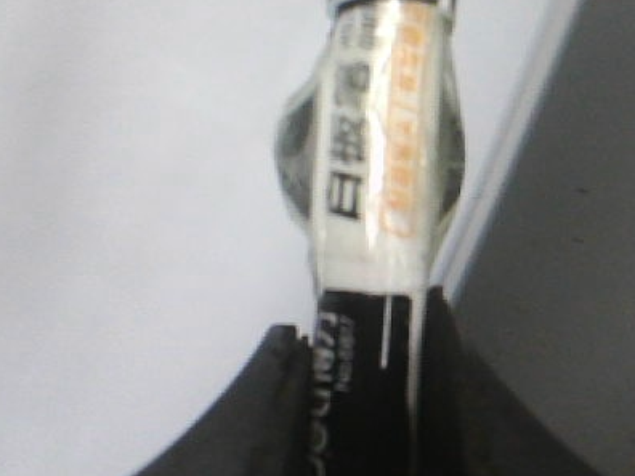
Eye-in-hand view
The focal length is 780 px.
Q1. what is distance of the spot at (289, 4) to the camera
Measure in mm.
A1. 338 mm or so.

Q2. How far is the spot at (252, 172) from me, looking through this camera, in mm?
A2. Its depth is about 353 mm.

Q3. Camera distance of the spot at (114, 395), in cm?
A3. About 35.1 cm from the camera.

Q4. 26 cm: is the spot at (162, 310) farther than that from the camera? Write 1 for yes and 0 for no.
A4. 1

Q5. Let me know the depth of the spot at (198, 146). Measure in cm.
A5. 33.6 cm from the camera.

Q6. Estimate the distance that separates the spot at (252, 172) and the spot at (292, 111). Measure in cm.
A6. Straight line: 24.1 cm.

